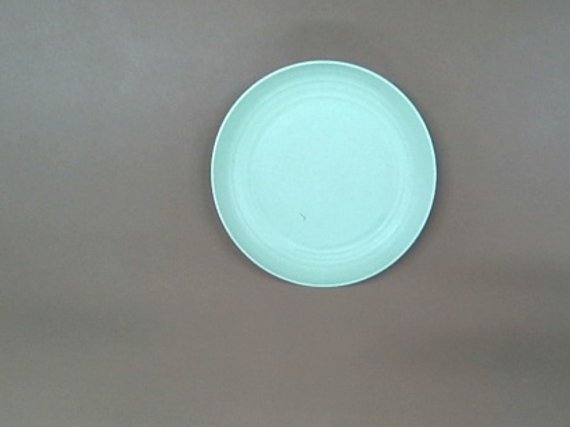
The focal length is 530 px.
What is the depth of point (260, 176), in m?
0.545
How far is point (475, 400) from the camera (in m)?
0.595
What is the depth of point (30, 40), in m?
0.531
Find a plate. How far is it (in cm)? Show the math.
Pixel: (323, 170)
Opposite edges: (211, 174), (436, 174)
Size in pixels = 436 - 211 = 225 px
Real size ≈ 22.5 cm
Depth = focal length · real size / size in pixels = 530 · 22.5 / 225 = 53.0 cm
